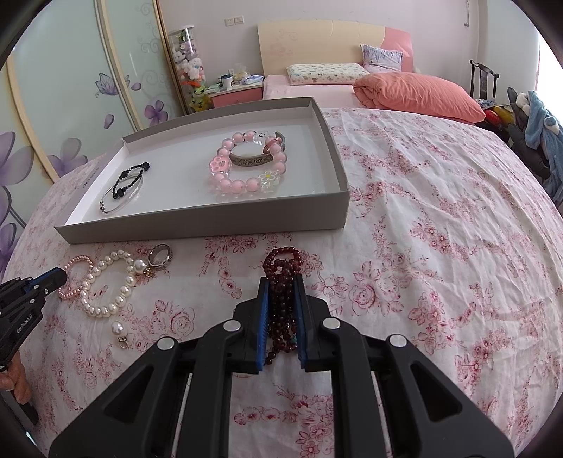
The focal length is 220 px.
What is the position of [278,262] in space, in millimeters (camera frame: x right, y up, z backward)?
(-1, -20, -133)

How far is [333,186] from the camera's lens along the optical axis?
0.170 meters

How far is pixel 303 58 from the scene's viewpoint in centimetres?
151.2

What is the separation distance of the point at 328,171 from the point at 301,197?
0.237 feet

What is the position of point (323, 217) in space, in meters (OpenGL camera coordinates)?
(0.028, 0.007, -0.141)

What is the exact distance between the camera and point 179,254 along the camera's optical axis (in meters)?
0.154

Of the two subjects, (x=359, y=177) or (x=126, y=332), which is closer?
(x=126, y=332)

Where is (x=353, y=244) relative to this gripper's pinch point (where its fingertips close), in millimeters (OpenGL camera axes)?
(49, 26, -14)

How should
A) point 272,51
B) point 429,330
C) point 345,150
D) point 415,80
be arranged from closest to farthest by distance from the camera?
point 429,330 → point 345,150 → point 415,80 → point 272,51

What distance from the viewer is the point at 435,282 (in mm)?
115

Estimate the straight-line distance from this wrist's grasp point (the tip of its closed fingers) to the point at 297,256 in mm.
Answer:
24

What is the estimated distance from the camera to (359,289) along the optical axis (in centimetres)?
12.3

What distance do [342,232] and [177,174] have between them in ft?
0.622

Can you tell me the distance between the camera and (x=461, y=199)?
15.8cm

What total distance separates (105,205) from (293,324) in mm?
267

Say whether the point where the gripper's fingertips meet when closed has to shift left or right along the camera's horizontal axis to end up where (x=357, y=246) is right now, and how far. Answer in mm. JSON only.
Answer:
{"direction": "right", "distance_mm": 51}

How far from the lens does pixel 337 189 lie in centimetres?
16.2

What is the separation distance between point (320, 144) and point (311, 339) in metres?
0.197

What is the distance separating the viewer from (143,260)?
15.3 centimetres

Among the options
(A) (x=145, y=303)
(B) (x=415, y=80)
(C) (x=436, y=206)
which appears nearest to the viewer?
(A) (x=145, y=303)

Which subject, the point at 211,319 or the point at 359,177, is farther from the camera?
the point at 359,177

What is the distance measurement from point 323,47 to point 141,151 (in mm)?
1975

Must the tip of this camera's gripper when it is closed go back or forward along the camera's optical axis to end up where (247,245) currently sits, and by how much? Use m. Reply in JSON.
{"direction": "forward", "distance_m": 0.024}

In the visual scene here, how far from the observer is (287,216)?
0.462ft

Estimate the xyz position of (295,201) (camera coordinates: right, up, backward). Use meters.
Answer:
(0.009, 0.016, -0.130)

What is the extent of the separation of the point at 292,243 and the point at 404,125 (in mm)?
265
